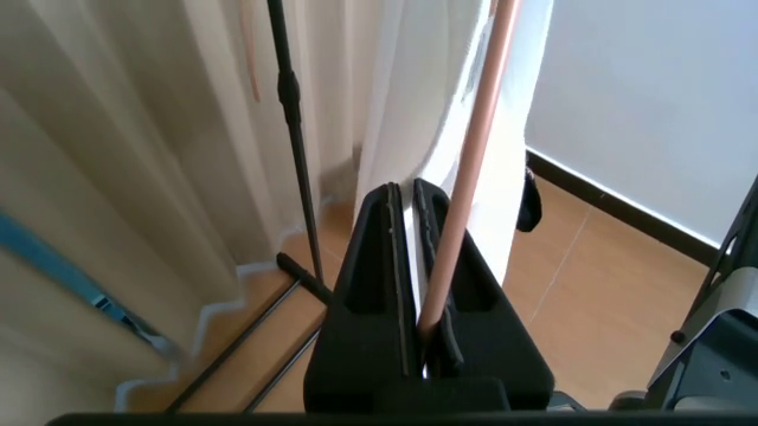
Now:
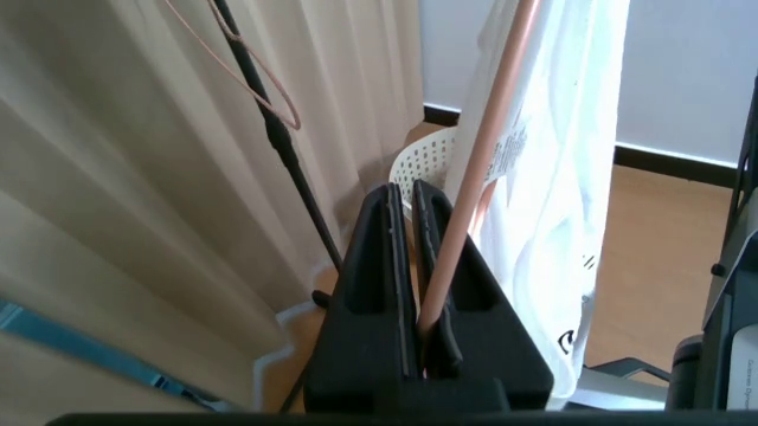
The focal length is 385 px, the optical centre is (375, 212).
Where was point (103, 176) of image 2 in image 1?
[95, 82]
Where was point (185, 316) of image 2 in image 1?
[145, 246]
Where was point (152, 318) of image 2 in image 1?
[111, 240]
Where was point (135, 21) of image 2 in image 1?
out of view
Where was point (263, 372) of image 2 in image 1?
[210, 318]
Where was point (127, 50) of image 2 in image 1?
out of view
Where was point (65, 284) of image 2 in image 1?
[27, 183]
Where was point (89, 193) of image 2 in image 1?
[75, 95]
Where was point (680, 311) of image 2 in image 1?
[618, 360]
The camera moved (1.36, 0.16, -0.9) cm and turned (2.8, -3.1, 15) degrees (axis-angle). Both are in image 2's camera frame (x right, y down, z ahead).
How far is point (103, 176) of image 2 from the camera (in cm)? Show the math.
Match in image 1: (95, 82)
Lens distortion: small
Without the rotation = (95, 82) rotated by (-2.8, 3.1, -15) degrees = (108, 177)
Parallax in x = 108 − 103 = 5 px, too small to triangulate
Depth by eye ≈ 60.0 cm
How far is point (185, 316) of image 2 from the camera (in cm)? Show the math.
Match in image 1: (145, 246)
Lens distortion: small
Without the rotation = (145, 246) rotated by (-2.8, 3.1, -15) degrees = (189, 318)
Parallax in x = 189 − 185 = 4 px, too small to triangulate
Depth by eye ≈ 85.7 cm
